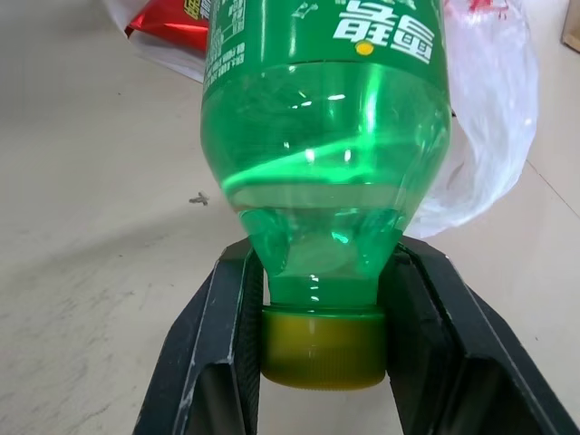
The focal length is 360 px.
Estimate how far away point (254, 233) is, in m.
0.074
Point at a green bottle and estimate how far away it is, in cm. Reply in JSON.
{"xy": [327, 113], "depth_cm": 6.3}
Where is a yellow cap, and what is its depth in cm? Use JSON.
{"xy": [311, 351], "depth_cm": 6.9}
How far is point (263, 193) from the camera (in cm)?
6.9
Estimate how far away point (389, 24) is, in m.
0.065
